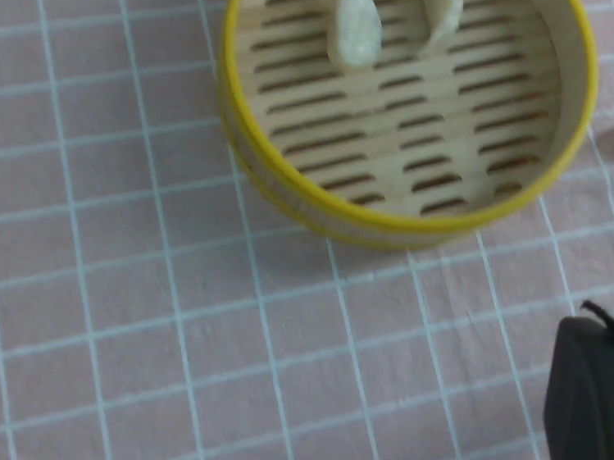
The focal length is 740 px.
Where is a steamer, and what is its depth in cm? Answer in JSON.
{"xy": [586, 70], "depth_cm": 44.1}
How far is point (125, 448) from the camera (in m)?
0.40
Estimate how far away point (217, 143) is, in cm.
46.0
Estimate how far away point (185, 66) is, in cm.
47.1
